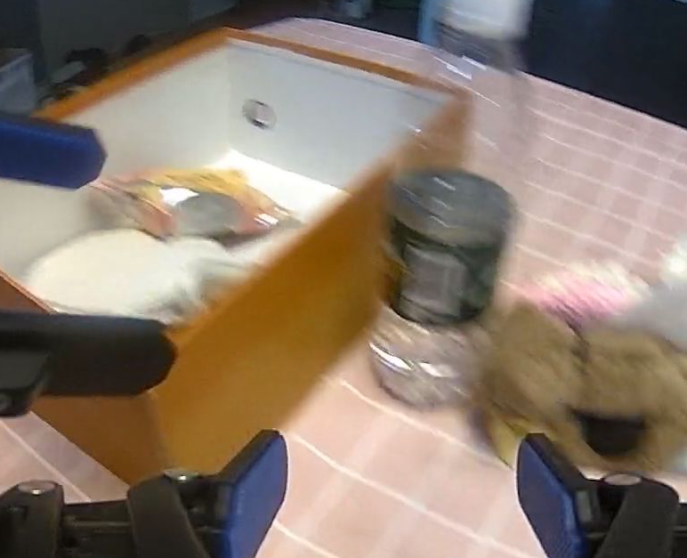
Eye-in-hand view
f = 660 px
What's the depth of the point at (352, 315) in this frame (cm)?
38.2 cm
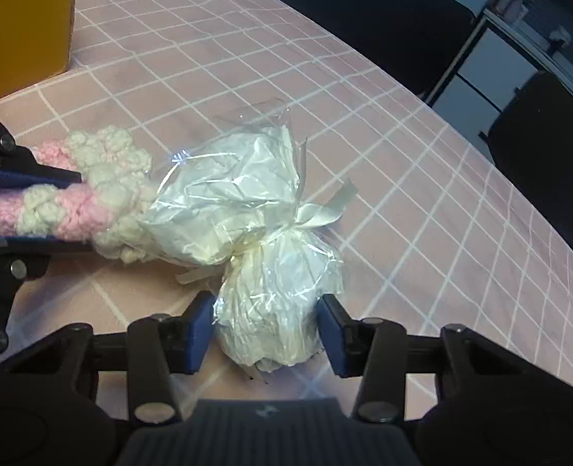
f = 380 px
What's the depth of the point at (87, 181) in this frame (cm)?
15.6 cm
